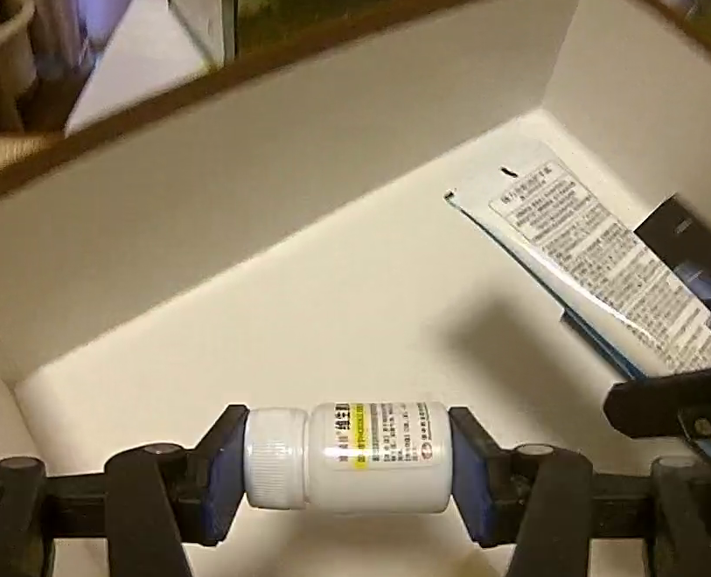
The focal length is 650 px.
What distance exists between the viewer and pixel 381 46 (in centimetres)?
25.3

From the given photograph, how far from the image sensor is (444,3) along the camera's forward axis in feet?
0.84

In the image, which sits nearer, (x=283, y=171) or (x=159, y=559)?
(x=159, y=559)

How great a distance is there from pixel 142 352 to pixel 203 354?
27mm

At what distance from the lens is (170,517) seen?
0.08 m

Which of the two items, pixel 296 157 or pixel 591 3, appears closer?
pixel 296 157

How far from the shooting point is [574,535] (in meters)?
0.08

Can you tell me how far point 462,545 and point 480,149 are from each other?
0.716 feet

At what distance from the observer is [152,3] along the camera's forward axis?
41.2cm

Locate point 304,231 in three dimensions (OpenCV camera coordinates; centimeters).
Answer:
(-2.5, -2.8, 32.1)

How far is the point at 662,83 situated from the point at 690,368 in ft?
0.64

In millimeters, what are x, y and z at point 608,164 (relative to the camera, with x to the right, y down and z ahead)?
(150, -72, 361)

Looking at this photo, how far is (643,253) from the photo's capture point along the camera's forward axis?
19.0cm

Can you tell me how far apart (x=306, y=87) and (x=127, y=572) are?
208mm

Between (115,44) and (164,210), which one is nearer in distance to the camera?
(164,210)

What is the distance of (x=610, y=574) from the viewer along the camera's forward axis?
0.784 ft

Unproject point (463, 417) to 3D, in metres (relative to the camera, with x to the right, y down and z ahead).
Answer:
(0.024, 0.029, 0.142)

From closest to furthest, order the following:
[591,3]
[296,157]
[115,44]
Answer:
1. [296,157]
2. [591,3]
3. [115,44]

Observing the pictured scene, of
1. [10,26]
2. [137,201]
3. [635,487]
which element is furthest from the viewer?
[10,26]

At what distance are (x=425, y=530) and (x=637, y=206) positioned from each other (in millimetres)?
223

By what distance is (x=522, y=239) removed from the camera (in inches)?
7.37

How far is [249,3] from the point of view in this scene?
0.993 feet

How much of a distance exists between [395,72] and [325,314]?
113 millimetres
